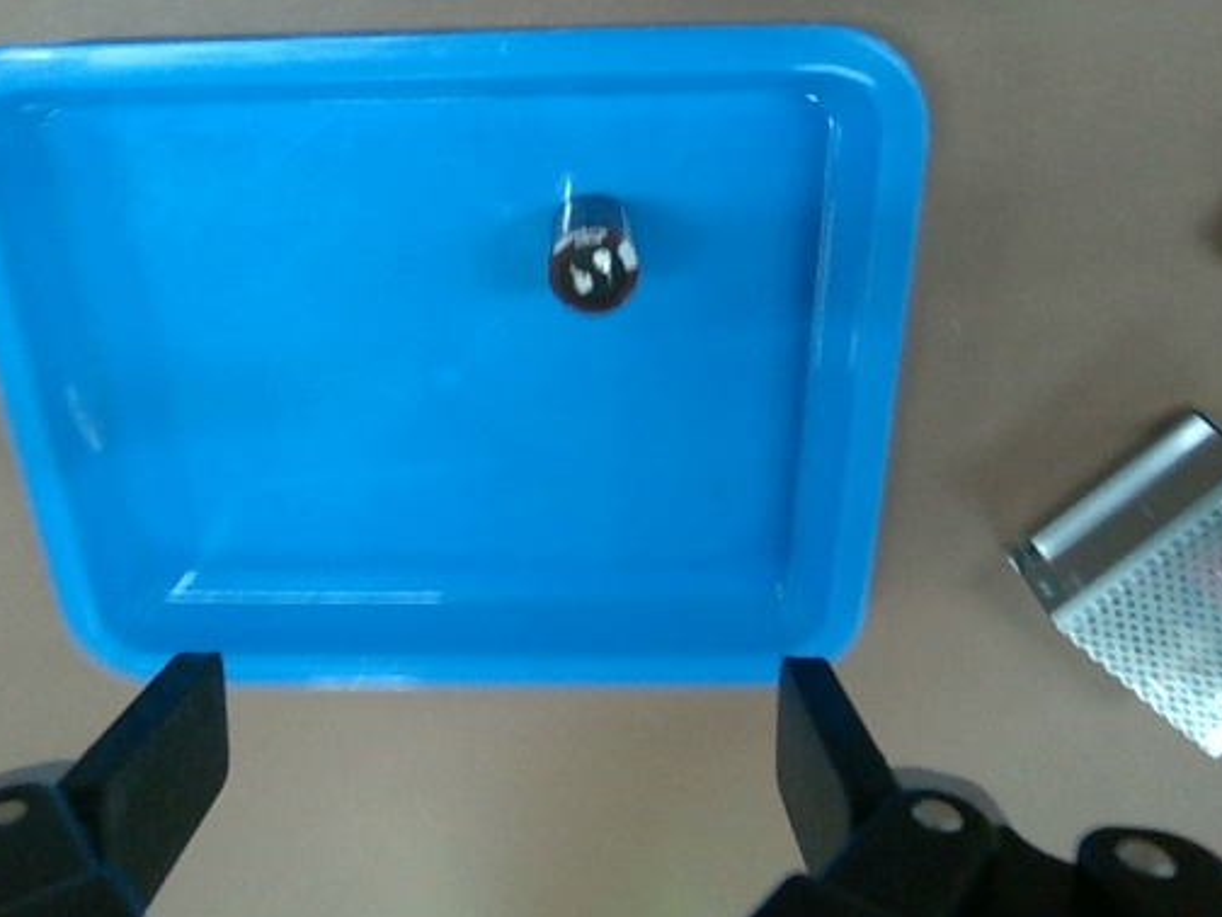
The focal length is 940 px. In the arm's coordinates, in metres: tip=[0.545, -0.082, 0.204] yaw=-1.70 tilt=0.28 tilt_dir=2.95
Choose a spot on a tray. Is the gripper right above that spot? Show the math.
Tray: at (432, 49)
Where the gripper would land: (540, 313)
Gap right in the picture ≈ -0.030 m
Gap up in the picture ≈ 0.100 m
Picture right, in the arm's axes = (cos(yaw), sin(yaw)) = (cos(-1.70), sin(-1.70)) = (-0.129, -0.992)
Picture up, in the arm's axes = (-sin(yaw), cos(yaw)) = (0.992, -0.129)
Move = gap right × picture right + gap up × picture up = -0.030 × (-0.129, -0.992) + 0.100 × (0.992, -0.129) = (0.103, 0.017) m
New position = tip + move = (0.545, -0.082) + (0.103, 0.017) = (0.648, -0.065) m
Length of the move = √(0.103² + 0.017²) = 0.104 m
Lined up (within 0.02 m)? 0.104 ≥ 0.02, so no
